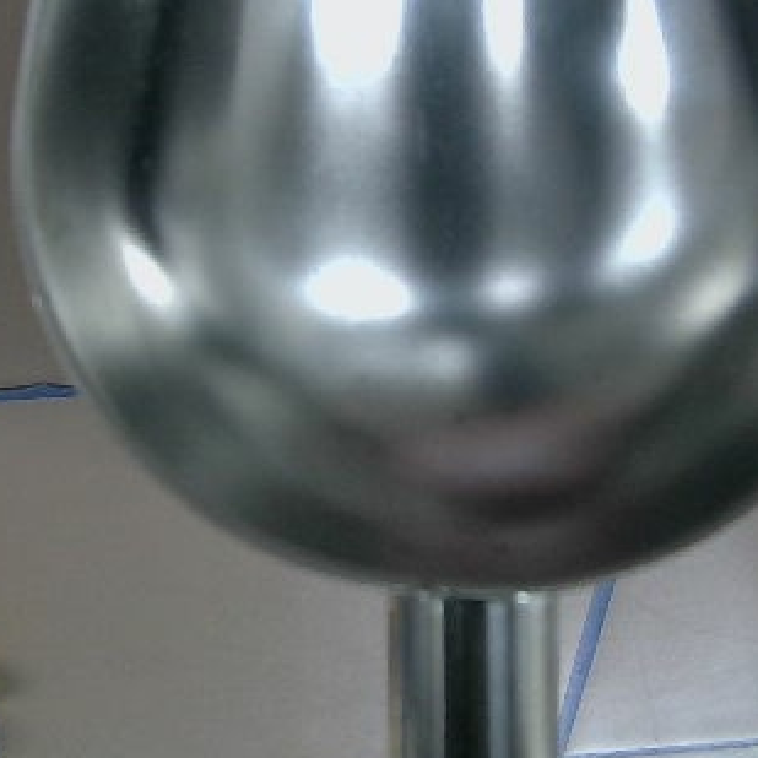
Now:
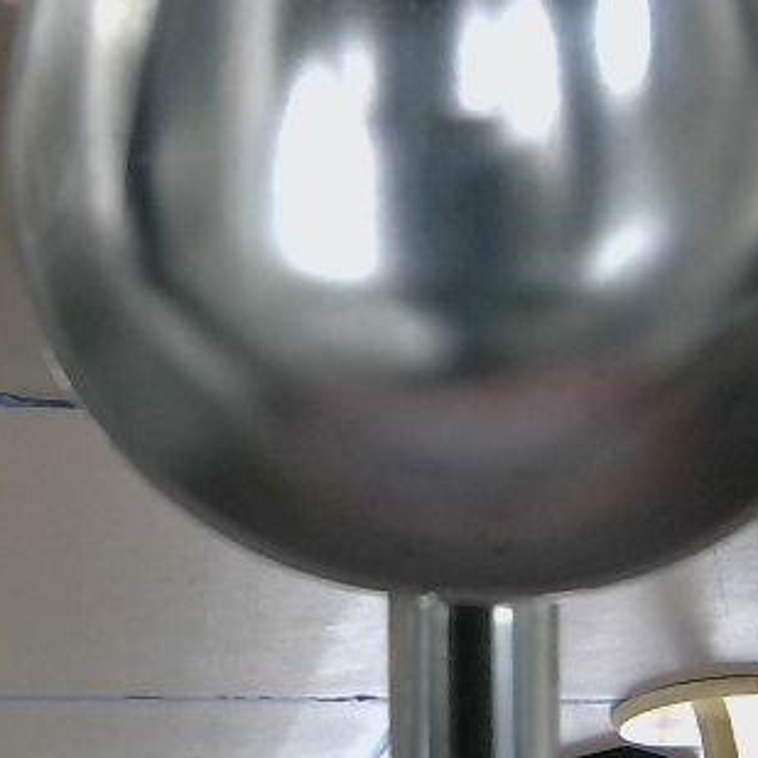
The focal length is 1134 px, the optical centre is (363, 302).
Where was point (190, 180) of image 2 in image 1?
moved
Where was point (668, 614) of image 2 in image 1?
out of view
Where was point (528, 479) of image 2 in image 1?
moved
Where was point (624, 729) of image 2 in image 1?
out of view
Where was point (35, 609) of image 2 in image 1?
[129, 667]
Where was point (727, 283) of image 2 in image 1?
moved
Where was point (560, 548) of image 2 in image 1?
on the gripper
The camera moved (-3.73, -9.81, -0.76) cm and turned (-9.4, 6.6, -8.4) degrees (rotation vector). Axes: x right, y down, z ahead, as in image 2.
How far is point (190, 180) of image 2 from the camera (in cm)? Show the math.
In image 1: it moved, so can't triangulate
Depth ≈ 9.1 cm
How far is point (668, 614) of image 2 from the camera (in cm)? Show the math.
In image 1: out of view, so can't triangulate
Depth ≈ 68.3 cm
